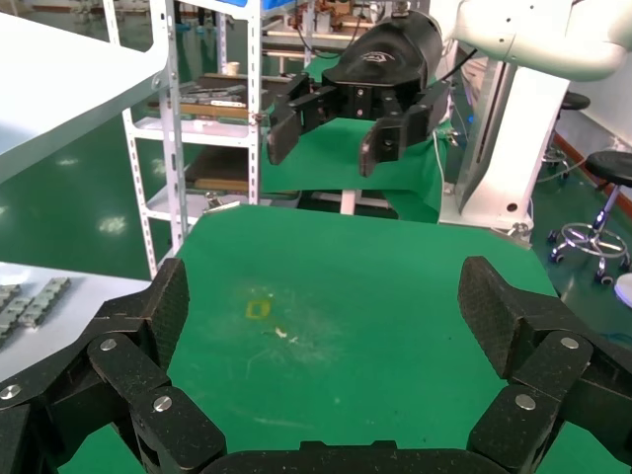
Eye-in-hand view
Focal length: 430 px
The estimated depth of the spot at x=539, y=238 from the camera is 245.5 centimetres.
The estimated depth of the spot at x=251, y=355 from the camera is 52.2 centimetres.
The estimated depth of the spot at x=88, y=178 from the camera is 261.8 centimetres.
